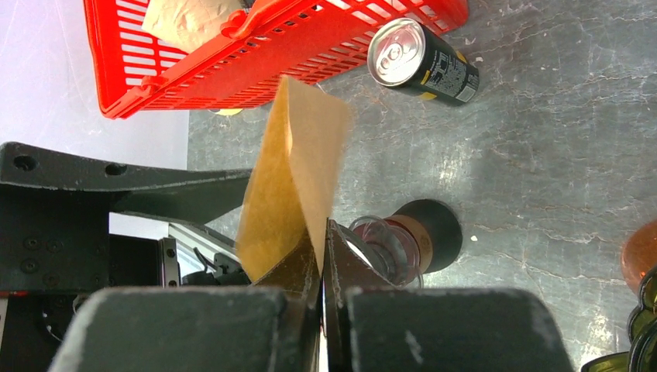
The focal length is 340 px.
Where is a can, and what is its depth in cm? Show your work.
Location: (416, 65)
Edges: (414, 94), (434, 34)
Span in the image = sqrt((434 - 414)^2 + (94 - 34)^2) = 63 px
Real span ≈ 5.1 cm
Depth = focal length * real span / span in the image = 340 * 5.1 / 63 = 27.5 cm
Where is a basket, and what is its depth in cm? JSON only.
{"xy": [302, 39], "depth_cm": 32.0}
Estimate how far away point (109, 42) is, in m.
0.45
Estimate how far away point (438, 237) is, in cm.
36.2
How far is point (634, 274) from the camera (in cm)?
29.5
